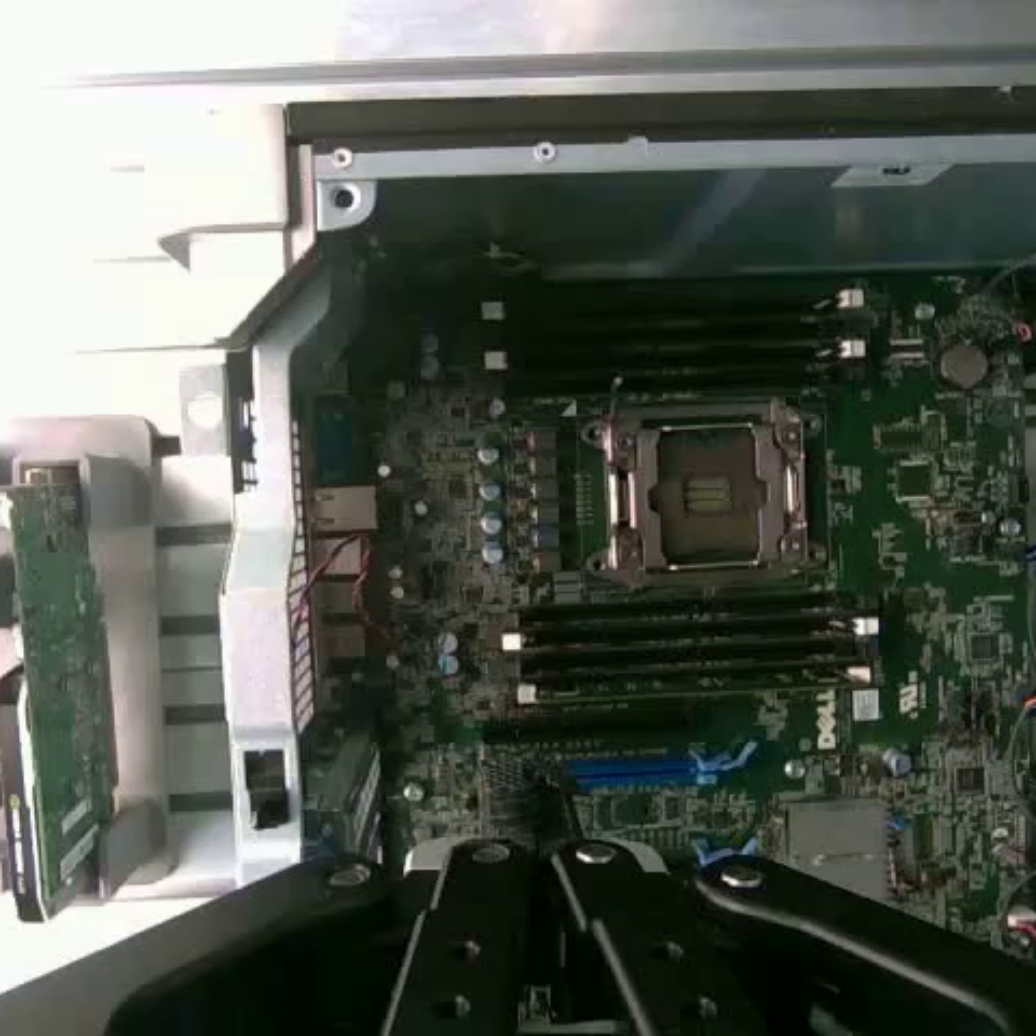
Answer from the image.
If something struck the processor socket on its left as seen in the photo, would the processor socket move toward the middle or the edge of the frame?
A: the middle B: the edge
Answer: B
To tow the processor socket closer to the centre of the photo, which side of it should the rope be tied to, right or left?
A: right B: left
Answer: B
